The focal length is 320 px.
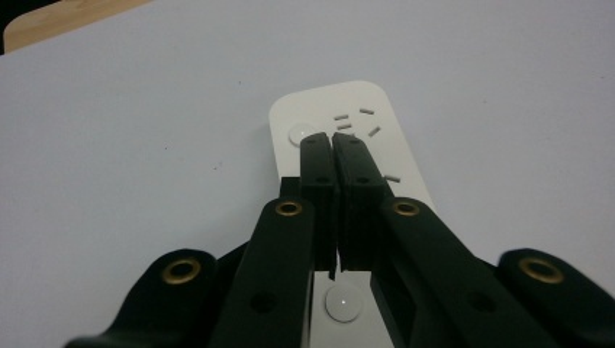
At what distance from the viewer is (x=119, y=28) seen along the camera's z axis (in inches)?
10.95

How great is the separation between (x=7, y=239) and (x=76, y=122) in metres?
0.088

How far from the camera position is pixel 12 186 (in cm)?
20.7

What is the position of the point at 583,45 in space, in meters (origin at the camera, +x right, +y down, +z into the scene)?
(0.198, -0.093, 0.225)

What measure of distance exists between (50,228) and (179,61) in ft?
0.483

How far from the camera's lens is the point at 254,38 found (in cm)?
25.7

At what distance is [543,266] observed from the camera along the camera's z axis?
6.1cm

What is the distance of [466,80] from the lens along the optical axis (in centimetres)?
21.9

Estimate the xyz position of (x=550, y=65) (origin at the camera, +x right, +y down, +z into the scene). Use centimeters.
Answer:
(17.0, -7.6, 21.9)

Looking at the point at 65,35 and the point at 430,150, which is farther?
the point at 65,35

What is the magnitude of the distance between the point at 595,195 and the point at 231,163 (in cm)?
21.0

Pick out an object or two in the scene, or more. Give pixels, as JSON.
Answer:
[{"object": "small round button", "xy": [300, 134]}]

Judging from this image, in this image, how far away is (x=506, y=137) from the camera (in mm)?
195

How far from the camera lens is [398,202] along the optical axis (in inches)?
3.11

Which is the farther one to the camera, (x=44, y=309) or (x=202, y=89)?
(x=202, y=89)

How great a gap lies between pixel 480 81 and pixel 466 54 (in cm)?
2.8

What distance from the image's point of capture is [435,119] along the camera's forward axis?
205 mm
